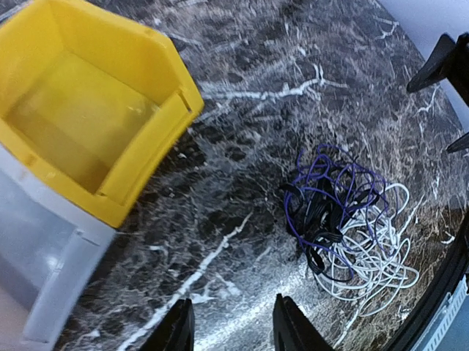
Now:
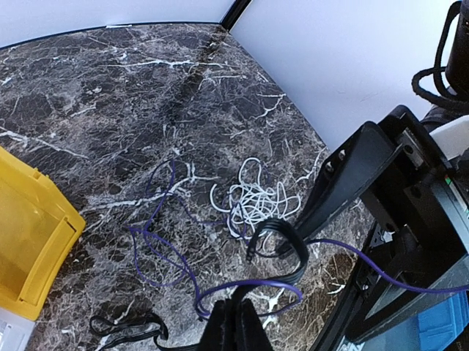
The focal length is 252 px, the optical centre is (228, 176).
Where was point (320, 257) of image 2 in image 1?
[438, 199]
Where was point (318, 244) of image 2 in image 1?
[437, 184]
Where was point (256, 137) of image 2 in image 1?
[378, 56]
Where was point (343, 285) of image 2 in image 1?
[453, 237]
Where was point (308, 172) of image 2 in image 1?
[427, 105]
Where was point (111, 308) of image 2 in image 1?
[221, 220]
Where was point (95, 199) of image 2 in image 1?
[211, 87]
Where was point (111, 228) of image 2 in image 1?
[230, 120]
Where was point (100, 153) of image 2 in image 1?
[217, 41]
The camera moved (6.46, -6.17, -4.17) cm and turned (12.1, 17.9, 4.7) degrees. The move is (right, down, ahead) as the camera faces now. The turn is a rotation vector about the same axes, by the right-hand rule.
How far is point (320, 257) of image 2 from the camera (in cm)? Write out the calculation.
Match in image 1: (438, 199)
Lens distortion: too large to triangulate
Depth by eye ~ 42.2 cm
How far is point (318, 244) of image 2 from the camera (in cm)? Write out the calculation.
Match in image 1: (437, 184)
Lens distortion: too large to triangulate
Depth by eye ~ 43.3 cm
